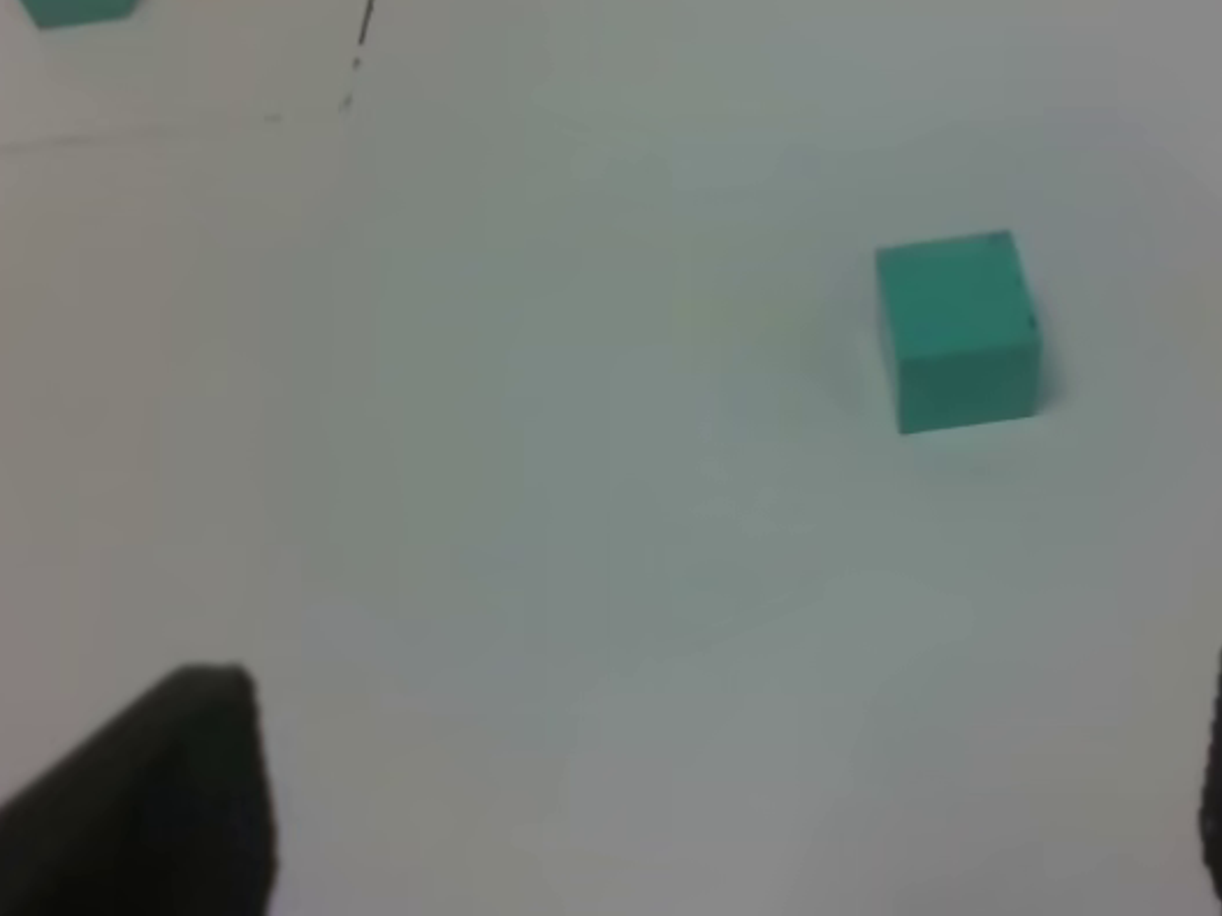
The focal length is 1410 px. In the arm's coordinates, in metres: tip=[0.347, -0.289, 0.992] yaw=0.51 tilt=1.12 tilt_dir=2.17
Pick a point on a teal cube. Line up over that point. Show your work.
Teal cube: at (956, 332)
Spot straight below the gripper: below the image
Error right in the image ≈ 0.053 m
Error up in the image ≈ 0.209 m
Image right, in the arm's axes = (cos(yaw), sin(yaw)) = (cos(0.51), sin(0.51)) = (0.873, 0.488)
Image up, in the arm's axes = (-sin(yaw), cos(yaw)) = (-0.488, 0.873)
Move = error right * image right + error up * image up = 0.053 * (0.873, 0.488) + 0.209 * (-0.488, 0.873) = (-0.056, 0.208) m
New position = tip + move = (0.347, -0.289) + (-0.056, 0.208) = (0.291, -0.081) m
Length of the move = sqrt((-0.056)^2 + 0.208^2) = 0.215 m
Already lined up (within 0.02 m)? 0.215 >= 0.02, so no
